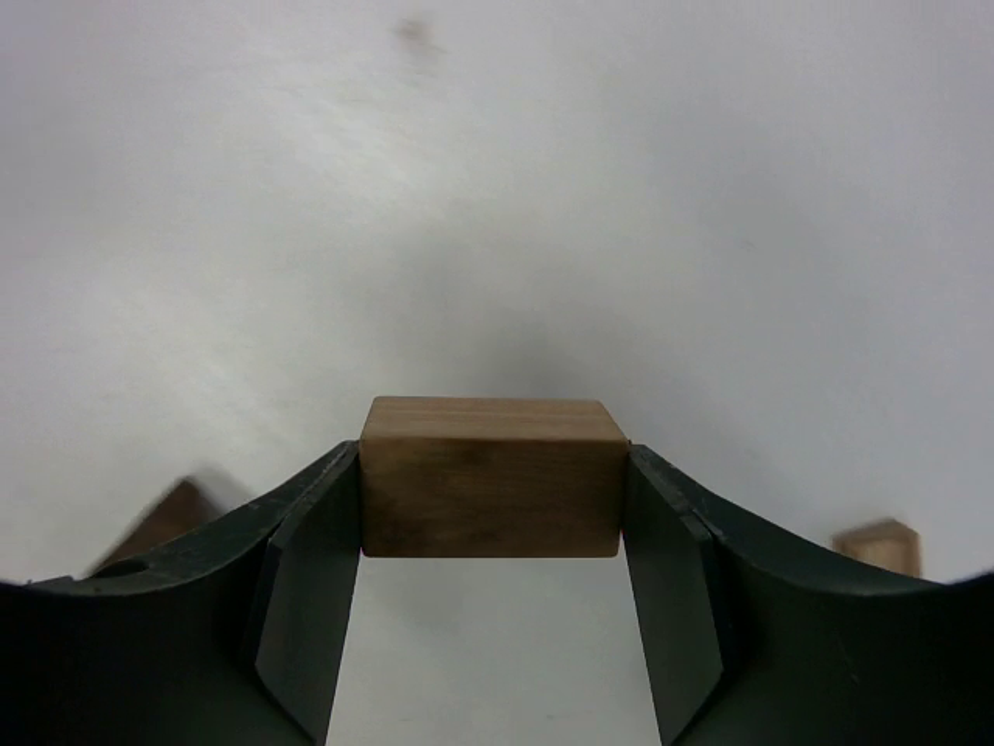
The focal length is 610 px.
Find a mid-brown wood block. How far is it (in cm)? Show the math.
Position in the image: (468, 477)
Opposite edges: (362, 477), (623, 477)
Apparent span = 623 - 362 = 261 px
Physical span ≈ 5.8 cm
Distance = focal length × physical span / apparent span = 610 × 5.8 / 261 = 13.6 cm
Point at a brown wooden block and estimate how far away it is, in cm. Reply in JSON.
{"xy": [889, 544], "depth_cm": 24.9}
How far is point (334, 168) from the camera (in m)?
0.211
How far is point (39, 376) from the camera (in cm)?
21.3
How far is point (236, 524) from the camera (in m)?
0.093
